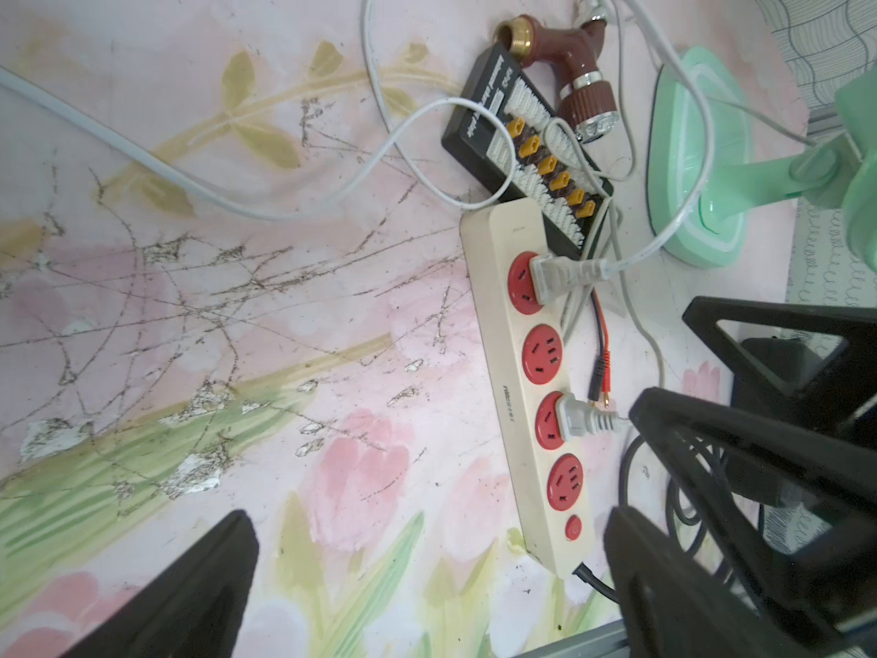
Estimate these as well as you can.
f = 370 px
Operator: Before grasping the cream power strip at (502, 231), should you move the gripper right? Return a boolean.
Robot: True
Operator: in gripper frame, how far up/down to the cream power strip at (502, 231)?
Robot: 1.3in up
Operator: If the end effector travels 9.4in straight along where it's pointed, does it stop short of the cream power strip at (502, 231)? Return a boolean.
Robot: False
